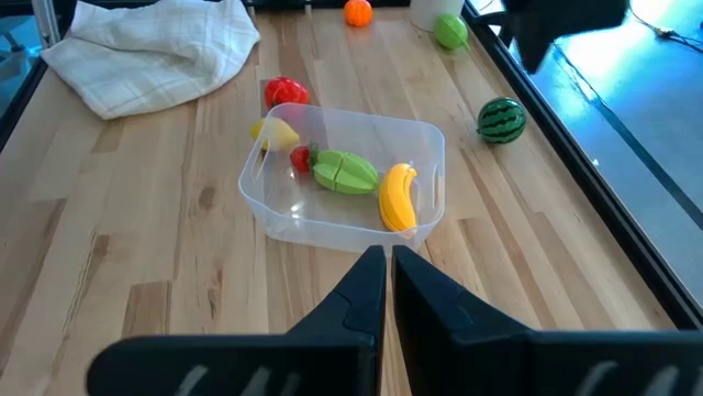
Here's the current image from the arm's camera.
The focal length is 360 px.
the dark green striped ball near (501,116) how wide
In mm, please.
Around 60 mm across.

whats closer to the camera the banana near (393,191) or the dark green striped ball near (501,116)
The nearer one is the banana.

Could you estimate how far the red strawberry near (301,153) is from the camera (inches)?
Roughly 17.7 in from the viewpoint.

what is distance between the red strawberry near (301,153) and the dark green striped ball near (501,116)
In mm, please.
Around 270 mm.

